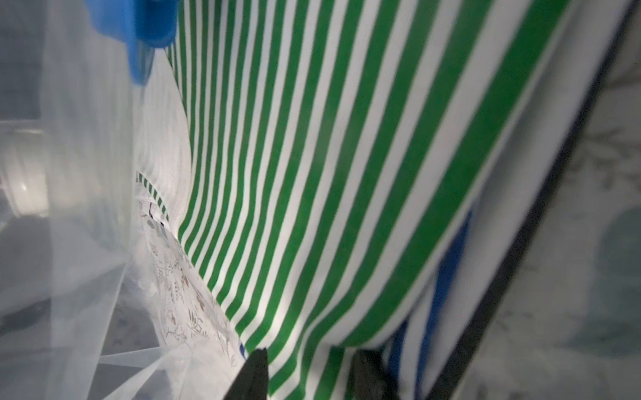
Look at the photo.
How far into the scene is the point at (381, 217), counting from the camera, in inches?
It's 3 inches away.
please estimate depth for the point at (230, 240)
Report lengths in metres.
I'd estimate 0.13 metres.
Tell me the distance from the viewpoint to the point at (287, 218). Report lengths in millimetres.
Around 104 millimetres.
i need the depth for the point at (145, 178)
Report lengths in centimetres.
Roughly 22 centimetres from the viewpoint.
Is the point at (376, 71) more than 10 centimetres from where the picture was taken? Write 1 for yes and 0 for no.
0
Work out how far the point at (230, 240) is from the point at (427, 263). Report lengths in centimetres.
My estimate is 9 centimetres.
